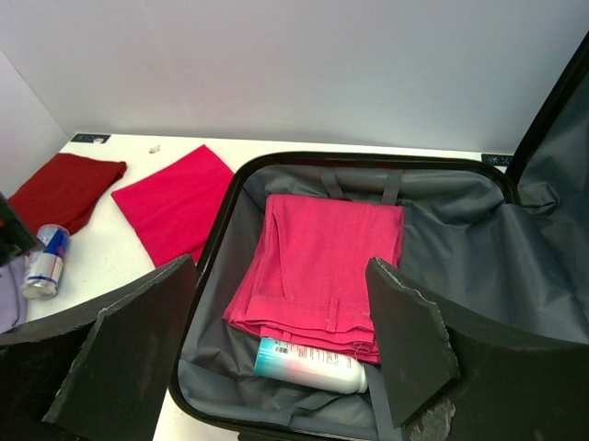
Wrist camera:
Query: How long is the white bottle near (287, 362) from one end to the other in centimetres?
Result: 13.4 centimetres
Query: Teleop here, how wide is the white bottle near (287, 362) so I can set the jaws in centimetres?
Result: 4.3 centimetres
Query: Tell me how far into the scene the pink cloth near (301, 294) sits, measured from the camera. Give it in centimetres.
Result: 50.6 centimetres
Query: What depth would a depth sensor at the camera report for the lilac cloth near (13, 302) in centimetres?
Result: 61.2 centimetres
Query: Depth to the garment near (62, 193), please. Give it in centimetres.
Result: 77.0 centimetres
